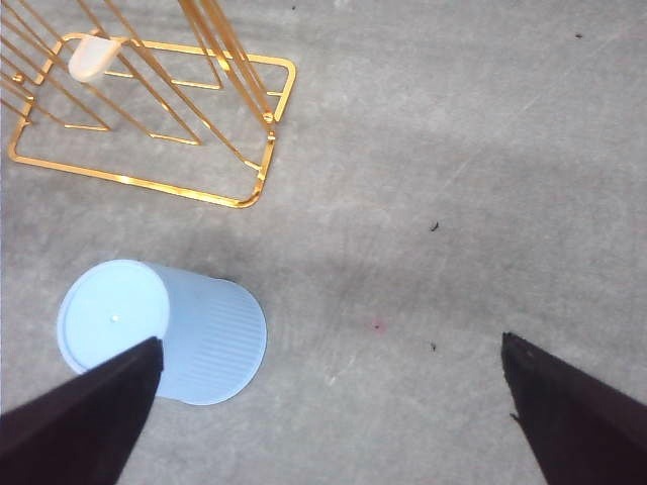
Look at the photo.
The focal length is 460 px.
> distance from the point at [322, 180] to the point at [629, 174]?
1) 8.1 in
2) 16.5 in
1
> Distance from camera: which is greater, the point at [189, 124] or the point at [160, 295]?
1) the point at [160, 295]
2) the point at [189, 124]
2
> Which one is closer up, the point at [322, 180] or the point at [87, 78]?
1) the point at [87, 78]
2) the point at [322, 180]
1
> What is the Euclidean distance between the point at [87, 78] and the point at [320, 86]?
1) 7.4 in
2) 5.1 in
1
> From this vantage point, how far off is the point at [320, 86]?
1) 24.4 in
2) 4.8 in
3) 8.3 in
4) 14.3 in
4
